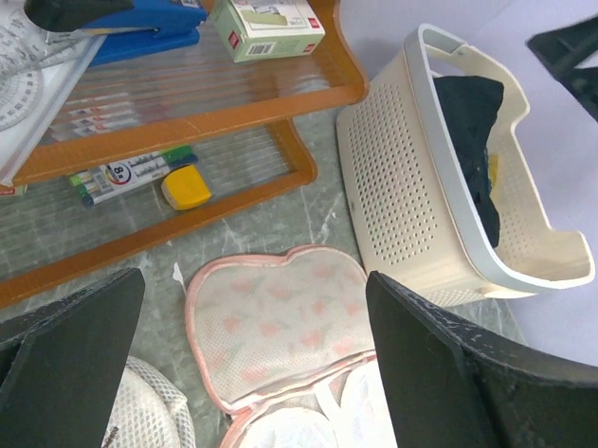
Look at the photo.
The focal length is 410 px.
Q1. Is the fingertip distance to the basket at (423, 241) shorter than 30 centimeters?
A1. No

